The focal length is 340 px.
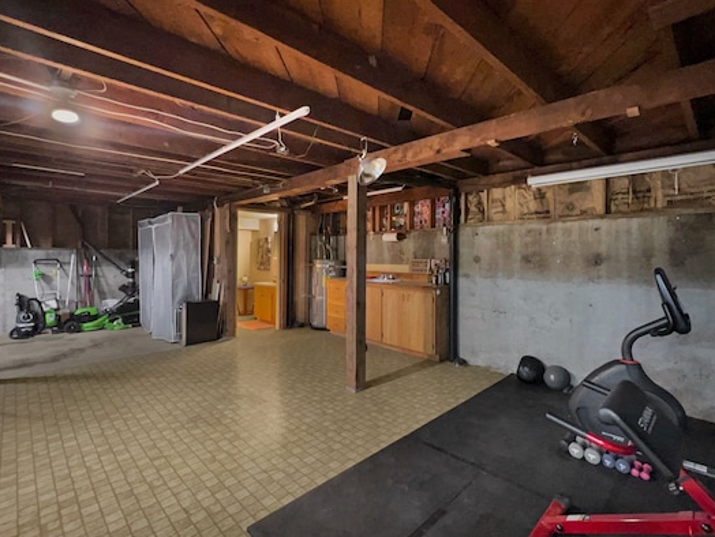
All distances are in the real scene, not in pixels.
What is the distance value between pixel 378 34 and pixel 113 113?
2164 millimetres

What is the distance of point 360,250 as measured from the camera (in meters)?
3.80

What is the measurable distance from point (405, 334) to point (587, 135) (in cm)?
341

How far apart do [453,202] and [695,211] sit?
2.52 meters

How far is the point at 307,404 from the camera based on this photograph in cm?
347

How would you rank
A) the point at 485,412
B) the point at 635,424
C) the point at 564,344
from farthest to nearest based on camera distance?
the point at 564,344 > the point at 485,412 > the point at 635,424

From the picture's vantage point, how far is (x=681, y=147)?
2.99 metres

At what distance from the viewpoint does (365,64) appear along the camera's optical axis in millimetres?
2022

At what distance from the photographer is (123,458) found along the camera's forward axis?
2.60m

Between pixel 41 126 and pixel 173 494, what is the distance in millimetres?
3067

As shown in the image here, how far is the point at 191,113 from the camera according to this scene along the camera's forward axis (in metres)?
2.77

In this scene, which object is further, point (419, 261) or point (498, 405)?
point (419, 261)

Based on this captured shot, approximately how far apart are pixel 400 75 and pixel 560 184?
2.61 meters

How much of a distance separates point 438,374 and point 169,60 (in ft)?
13.3

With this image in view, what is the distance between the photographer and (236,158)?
3925mm

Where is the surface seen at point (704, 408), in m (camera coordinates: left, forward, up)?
(-3.19, 3.01, -1.28)

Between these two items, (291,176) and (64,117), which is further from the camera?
(291,176)

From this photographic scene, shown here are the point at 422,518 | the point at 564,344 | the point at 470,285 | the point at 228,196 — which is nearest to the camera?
the point at 422,518

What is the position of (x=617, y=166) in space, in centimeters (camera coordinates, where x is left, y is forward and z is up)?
(-260, 323, 102)

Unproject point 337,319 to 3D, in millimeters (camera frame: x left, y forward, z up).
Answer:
(349, 6558, -955)

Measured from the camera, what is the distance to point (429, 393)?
3724 millimetres

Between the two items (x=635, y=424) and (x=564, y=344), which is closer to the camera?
(x=635, y=424)

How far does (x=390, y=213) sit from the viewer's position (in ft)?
19.1
